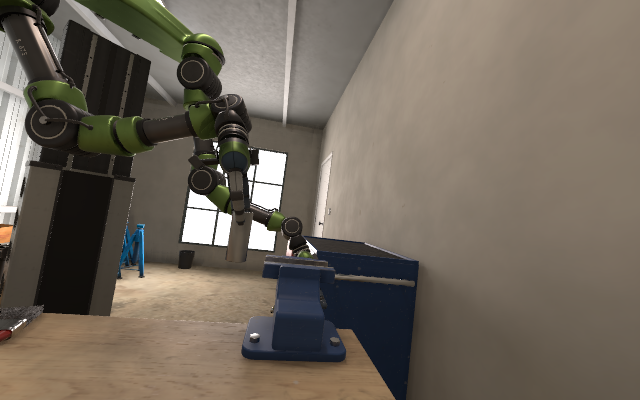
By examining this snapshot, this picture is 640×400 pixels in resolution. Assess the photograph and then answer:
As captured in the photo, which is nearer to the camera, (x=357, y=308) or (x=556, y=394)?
(x=556, y=394)

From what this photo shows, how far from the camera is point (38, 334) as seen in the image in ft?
1.210

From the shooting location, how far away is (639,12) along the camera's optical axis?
48.2cm

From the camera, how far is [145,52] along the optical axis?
9.697 ft

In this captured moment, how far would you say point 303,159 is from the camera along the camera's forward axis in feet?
15.494

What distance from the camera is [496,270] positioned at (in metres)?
0.710

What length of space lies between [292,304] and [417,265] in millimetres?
819

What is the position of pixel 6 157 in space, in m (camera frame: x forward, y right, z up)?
(2.549, -3.241, 0.439)

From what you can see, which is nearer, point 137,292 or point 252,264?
point 137,292

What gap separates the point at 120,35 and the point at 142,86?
108.40 inches

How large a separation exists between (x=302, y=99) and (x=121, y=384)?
12.349ft

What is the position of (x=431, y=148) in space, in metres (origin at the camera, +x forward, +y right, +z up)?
(1.113, 0.503, 0.233)

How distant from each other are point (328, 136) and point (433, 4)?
110.79 inches

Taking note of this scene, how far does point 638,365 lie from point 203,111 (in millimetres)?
923

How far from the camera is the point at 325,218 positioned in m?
3.346

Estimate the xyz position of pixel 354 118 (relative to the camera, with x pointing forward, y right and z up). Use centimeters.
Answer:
(254.3, 35.6, 84.1)

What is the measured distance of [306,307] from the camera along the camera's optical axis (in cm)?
41.7

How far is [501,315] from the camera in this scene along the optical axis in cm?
67.7

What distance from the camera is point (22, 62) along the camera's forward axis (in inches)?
20.14

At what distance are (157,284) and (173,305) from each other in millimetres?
775

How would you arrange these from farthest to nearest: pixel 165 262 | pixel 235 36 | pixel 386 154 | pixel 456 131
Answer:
pixel 165 262 > pixel 235 36 > pixel 386 154 > pixel 456 131

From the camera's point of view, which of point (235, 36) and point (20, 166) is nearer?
point (235, 36)

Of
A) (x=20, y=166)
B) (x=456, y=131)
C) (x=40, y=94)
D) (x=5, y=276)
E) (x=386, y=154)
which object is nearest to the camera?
(x=40, y=94)
